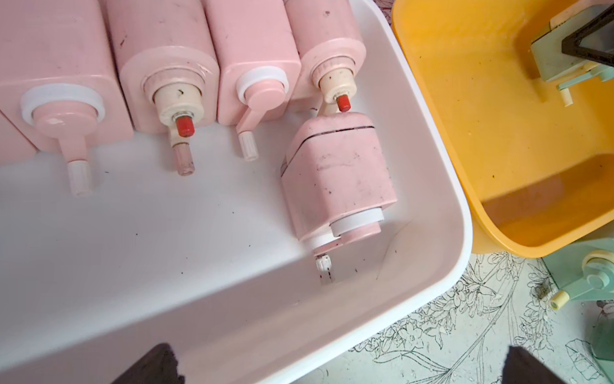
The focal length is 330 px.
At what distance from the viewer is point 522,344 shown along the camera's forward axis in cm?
29.3

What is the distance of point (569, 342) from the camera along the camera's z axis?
308mm

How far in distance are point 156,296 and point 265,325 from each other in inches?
2.85

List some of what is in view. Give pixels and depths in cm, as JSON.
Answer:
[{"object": "white tray", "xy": [139, 254], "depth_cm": 23.2}]

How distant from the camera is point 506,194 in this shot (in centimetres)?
33.7

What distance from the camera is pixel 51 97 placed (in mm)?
179

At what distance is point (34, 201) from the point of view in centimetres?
22.5

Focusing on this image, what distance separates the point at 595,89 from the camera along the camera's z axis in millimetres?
397

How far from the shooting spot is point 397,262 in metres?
0.28

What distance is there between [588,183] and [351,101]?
0.32 metres

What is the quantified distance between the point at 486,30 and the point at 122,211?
0.41 metres

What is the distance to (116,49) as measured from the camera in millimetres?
191

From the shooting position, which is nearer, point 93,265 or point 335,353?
point 335,353

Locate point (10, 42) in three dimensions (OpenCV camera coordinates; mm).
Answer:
(-142, -68, 174)

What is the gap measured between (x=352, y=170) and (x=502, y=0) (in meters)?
0.28

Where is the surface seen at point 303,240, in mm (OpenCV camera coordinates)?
(-1, 34, 252)

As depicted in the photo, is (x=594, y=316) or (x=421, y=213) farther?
(x=594, y=316)

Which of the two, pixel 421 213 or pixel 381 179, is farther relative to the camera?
pixel 421 213
